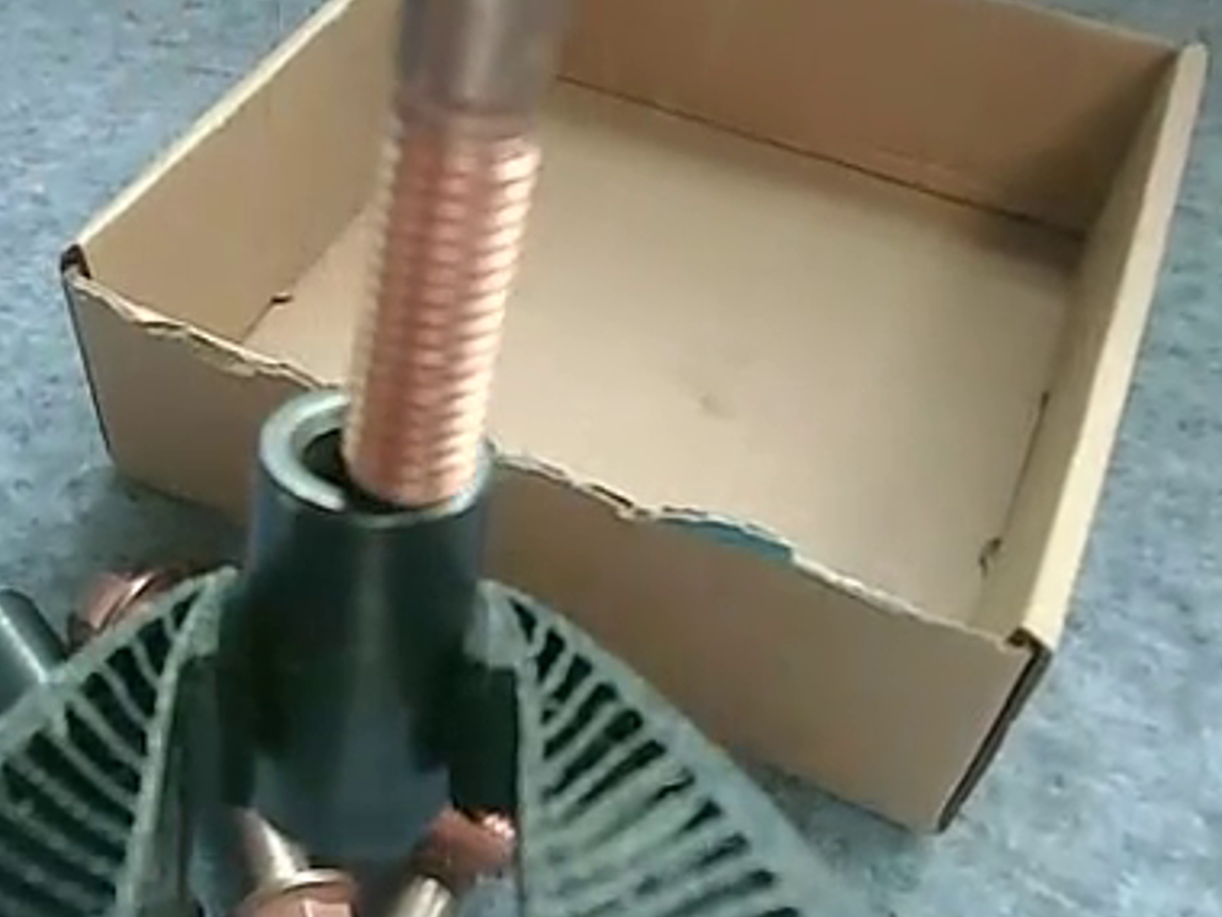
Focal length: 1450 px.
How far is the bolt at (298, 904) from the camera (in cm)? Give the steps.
Physical span ≈ 1.5 cm
Endpoints: (243, 899), (355, 911)
Apparent span = √((355 − 243)² + (911 − 899)²) = 113 px
Distance = focal length × physical span ÷ apparent span = 1450 × 1.5 ÷ 113 = 19.2 cm
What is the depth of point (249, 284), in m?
0.28
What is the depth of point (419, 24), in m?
0.09
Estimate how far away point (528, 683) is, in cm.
10.8
